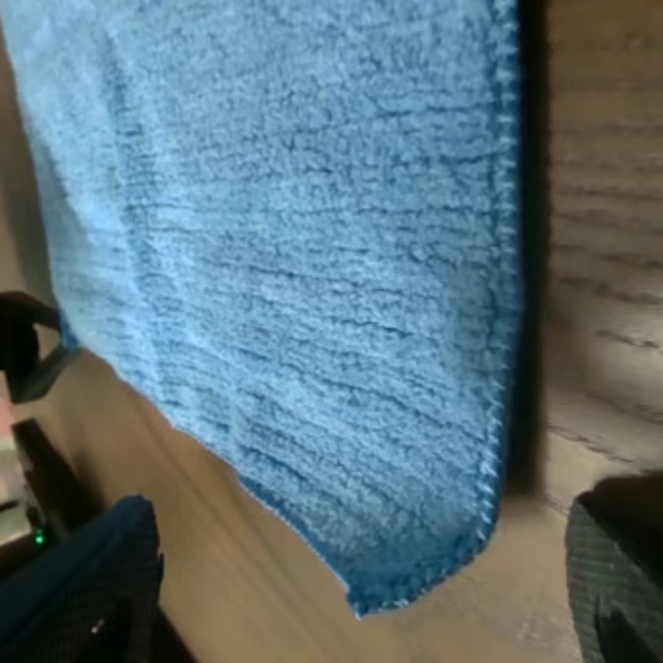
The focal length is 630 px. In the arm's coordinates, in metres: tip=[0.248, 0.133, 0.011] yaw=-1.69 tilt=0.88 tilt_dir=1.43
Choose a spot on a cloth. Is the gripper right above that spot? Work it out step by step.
Cloth: at (270, 112)
Going straight down, the gripper lands at: (458, 481)
Gap right in the image ≈ -0.058 m
Gap up in the image ≈ 0.056 m
Image right, in the arm's axes = (cos(yaw), sin(yaw)) = (cos(-1.69), sin(-1.69)) = (-0.119, -0.993)
Image up, in the arm's axes = (-sin(yaw), cos(yaw)) = (0.993, -0.119)
Move = gap right * image right + gap up * image up = -0.058 * (-0.119, -0.993) + 0.056 * (0.993, -0.119) = (0.063, 0.051) m
Target = tip + move = (0.248, 0.133) + (0.063, 0.051) = (0.311, 0.184) m
Distance to move = sqrt(0.063^2 + 0.051^2) = 0.081 m
Lined up (within 0.02 m)? 0.081 >= 0.02, so no
